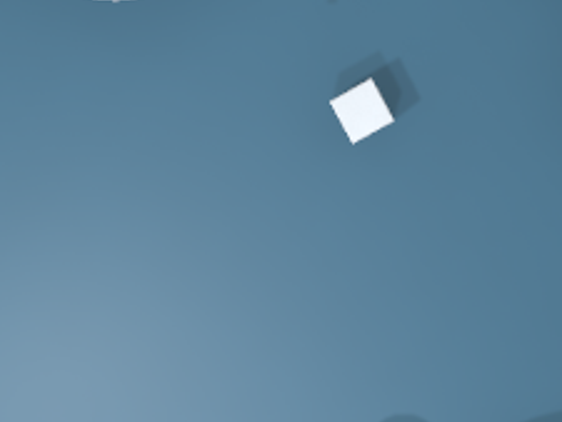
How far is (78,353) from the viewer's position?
1.235 feet

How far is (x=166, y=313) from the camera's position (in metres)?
0.37

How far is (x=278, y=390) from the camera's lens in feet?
1.21

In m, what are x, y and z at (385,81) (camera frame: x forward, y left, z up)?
(0.351, -0.047, 0.057)

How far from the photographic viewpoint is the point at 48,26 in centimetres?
36.4

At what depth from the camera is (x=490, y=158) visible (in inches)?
13.75

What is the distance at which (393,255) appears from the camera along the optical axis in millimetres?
357

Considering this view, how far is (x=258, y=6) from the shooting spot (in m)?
0.35

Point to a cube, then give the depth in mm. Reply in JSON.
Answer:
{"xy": [360, 111], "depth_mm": 333}

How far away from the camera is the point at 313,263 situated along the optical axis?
0.36m
